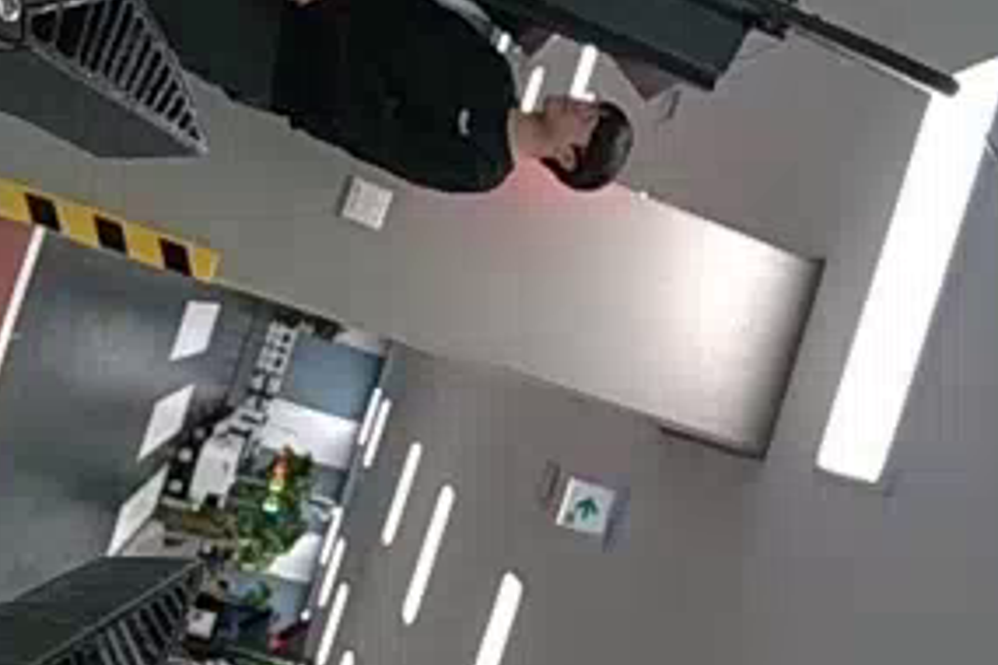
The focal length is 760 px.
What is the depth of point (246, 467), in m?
10.423
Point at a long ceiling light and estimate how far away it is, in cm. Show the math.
Position in the image: (915, 274)
Edges: (846, 474), (976, 63)
Size in the image = √((976 - 846)² + (474 - 63)²) = 431 px
Real size ≈ 122.7 cm
Depth = focal length · real size / size in the image = 760 · 122.7 / 431 = 216.4 cm
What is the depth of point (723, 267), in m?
2.507
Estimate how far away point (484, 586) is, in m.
5.107
